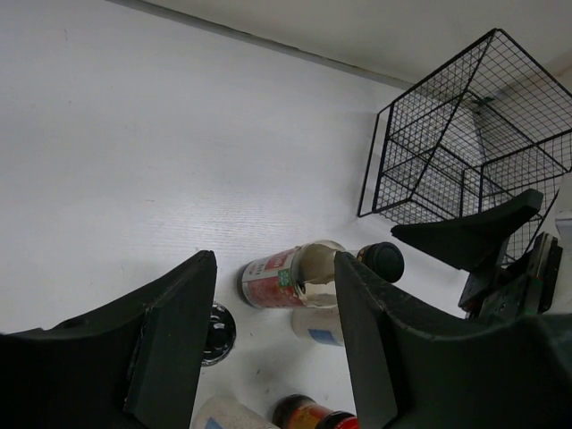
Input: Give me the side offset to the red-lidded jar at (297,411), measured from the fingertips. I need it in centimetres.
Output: right 1.6 cm
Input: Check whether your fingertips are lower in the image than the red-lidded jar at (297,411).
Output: no
